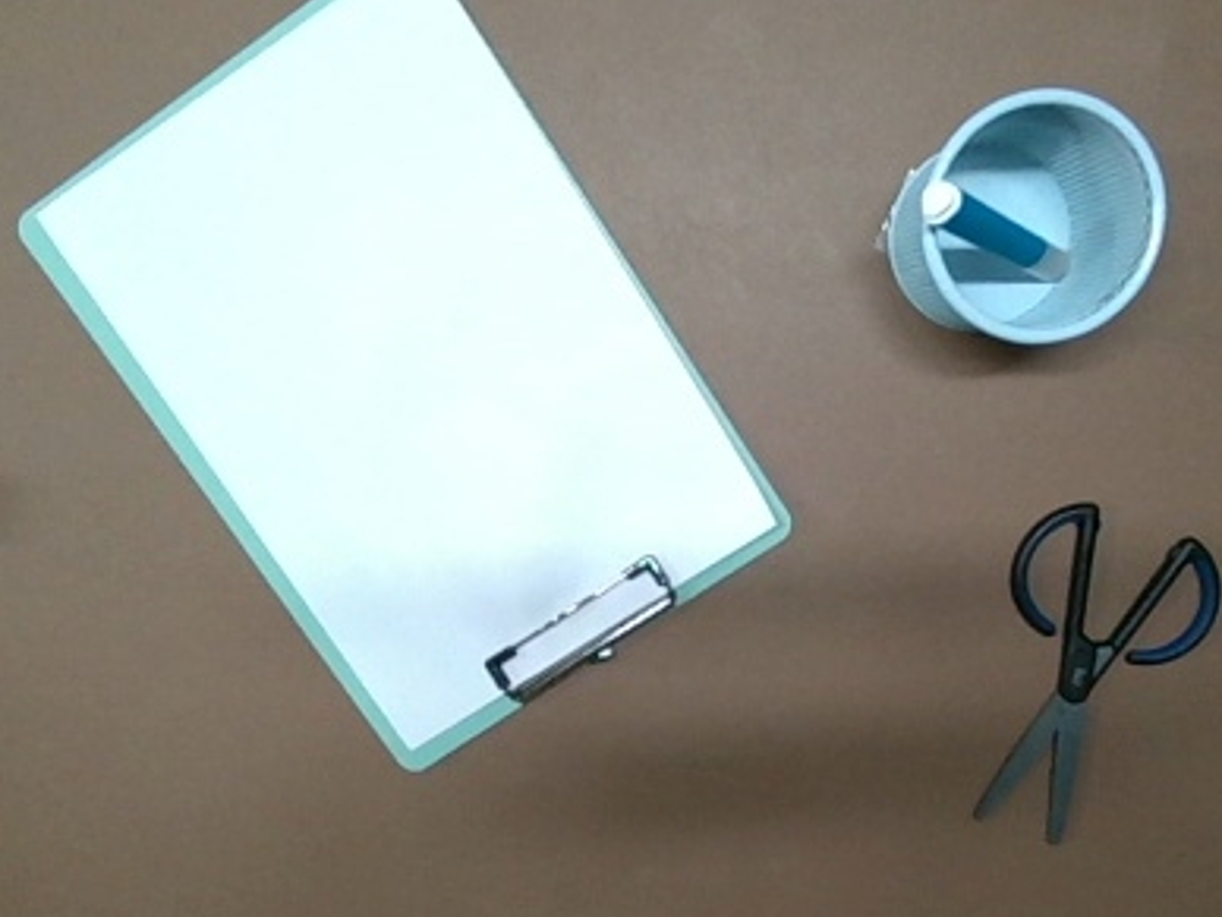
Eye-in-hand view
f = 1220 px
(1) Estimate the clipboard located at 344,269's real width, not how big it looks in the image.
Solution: 0.220 m
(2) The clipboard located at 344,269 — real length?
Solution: 0.308 m
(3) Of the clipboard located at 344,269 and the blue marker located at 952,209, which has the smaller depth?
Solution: the blue marker
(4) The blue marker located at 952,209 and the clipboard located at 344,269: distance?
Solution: 0.271 m
